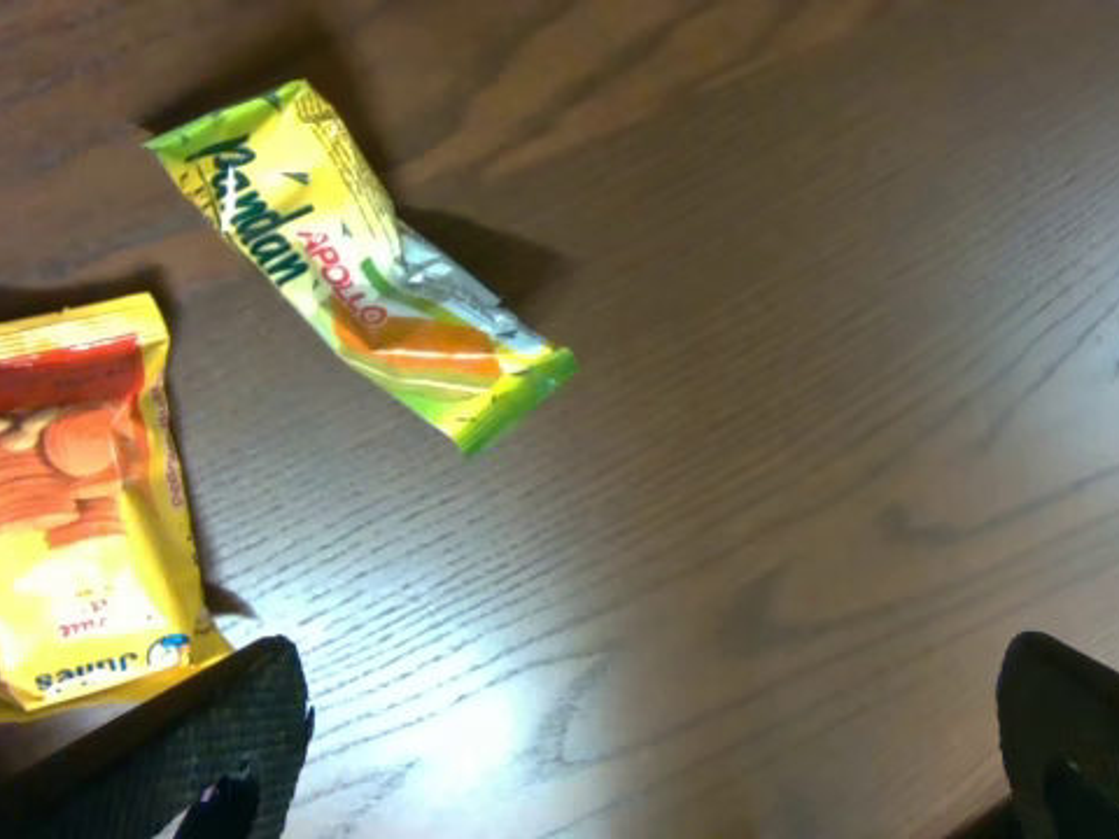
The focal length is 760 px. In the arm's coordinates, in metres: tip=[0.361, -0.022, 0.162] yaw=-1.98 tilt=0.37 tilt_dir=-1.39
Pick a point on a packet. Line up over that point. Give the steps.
Packet: at (33, 392)
Going straight down, the gripper lands at: (492, 419)
Offset right in the image ≈ -0.120 m
Offset up in the image ≈ 0.016 m
Image right, in the arm's axes = (cos(yaw), sin(yaw)) = (cos(-1.98), sin(-1.98)) = (-0.398, -0.917)
Image up, in the arm's axes = (-sin(yaw), cos(yaw)) = (0.917, -0.398)
Move = offset right × image right + offset up × image up = -0.120 × (-0.398, -0.917) + 0.016 × (0.917, -0.398) = (0.062, 0.104) m
Goal = tip + move = (0.361, -0.022) + (0.062, 0.104) = (0.423, 0.082) m
Length of the move = √(0.062² + 0.104²) = 0.121 m
Lined up before the move (within 0.02 m)? 0.121 ≥ 0.02, so no
